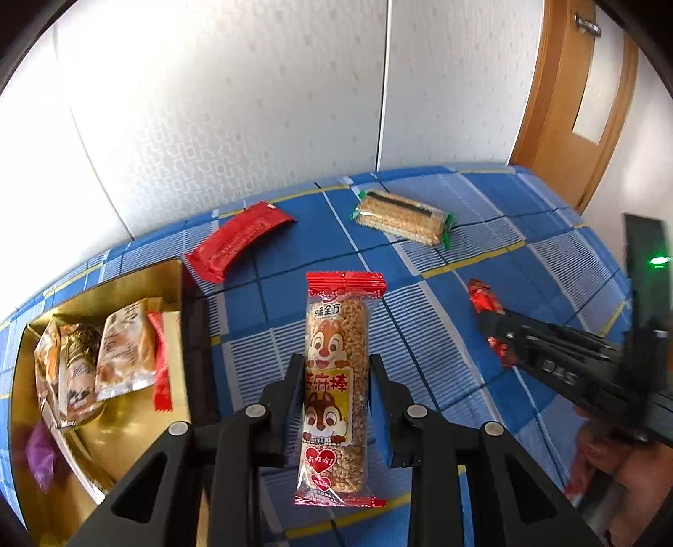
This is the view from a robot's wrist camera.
Which one is deeper in the image, the surface at (297, 158) or the surface at (425, 342)?
The surface at (297, 158)
the depth at the surface at (126, 384)?
Roughly 0.146 m
Depth-wise, which is further back, the surface at (327, 219) or the surface at (437, 128)?
The surface at (437, 128)
How much is the distance from the surface at (437, 128) to the surface at (297, 158)?
Roughly 0.224 m
camera to the surface at (175, 145) distance pls
Roughly 0.236 m
How far is the surface at (157, 215) from me, looking through this camera?
Roughly 0.295 m
what is distance between the surface at (126, 384) and the surface at (425, 342)
Roughly 0.240 m
